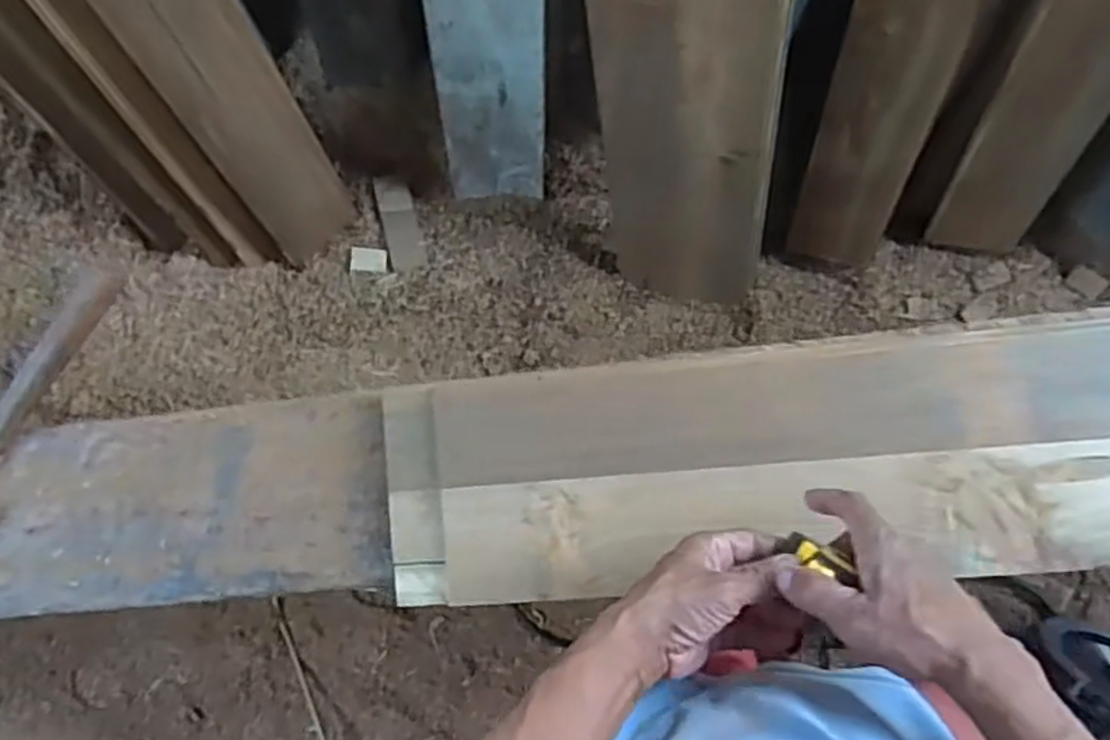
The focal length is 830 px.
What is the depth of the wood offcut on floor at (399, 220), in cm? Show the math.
Edge pixels: (385, 177), (410, 272)
Physical size ≈ 13.7 cm
Size in the image = sqrt((410 - 385)^2 + (272 - 177)^2) = 98 px
Distance from the camera = focal length * physical size / size in the image = 830 * 13.7 / 98 = 116.0 cm
